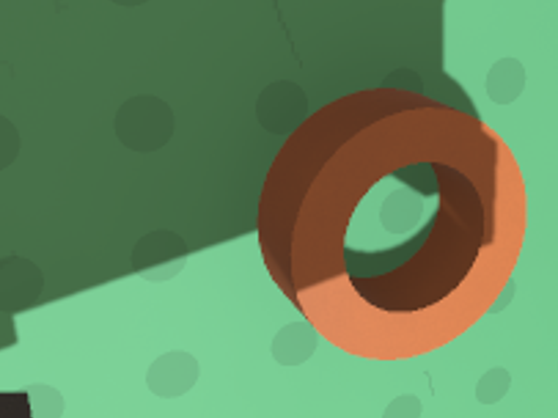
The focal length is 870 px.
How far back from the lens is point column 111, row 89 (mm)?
Around 162 mm.

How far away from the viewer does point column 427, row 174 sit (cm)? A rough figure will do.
The camera is 19 cm from point column 427, row 174.

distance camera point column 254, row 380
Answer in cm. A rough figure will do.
That's 19 cm.

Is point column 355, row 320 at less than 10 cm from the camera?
no

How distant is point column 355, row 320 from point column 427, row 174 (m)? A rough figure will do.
approx 0.04 m

